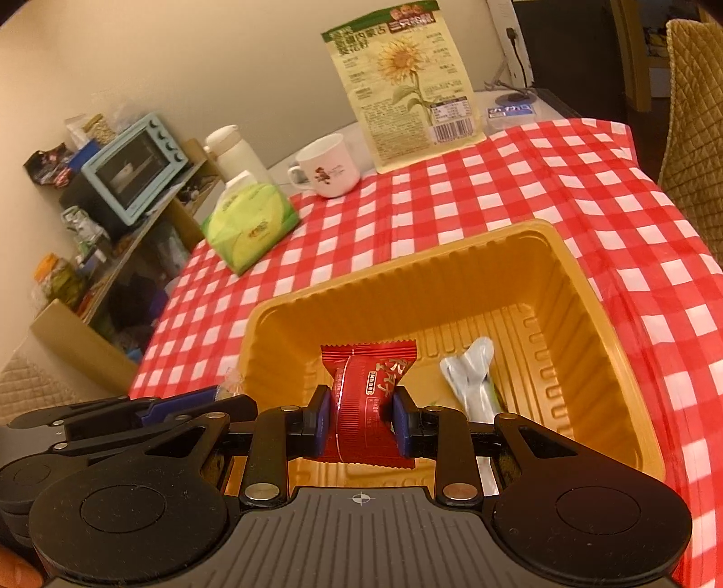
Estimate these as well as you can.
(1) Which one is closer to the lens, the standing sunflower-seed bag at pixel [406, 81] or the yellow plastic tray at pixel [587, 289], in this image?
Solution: the yellow plastic tray
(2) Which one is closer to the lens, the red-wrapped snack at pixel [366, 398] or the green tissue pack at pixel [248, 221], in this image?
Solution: the red-wrapped snack
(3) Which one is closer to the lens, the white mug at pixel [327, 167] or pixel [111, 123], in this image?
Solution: the white mug at pixel [327, 167]
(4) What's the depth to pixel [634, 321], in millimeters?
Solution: 207 millimeters
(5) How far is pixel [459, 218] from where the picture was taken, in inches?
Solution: 14.8 inches
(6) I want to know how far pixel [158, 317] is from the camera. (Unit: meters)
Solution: 1.092 meters
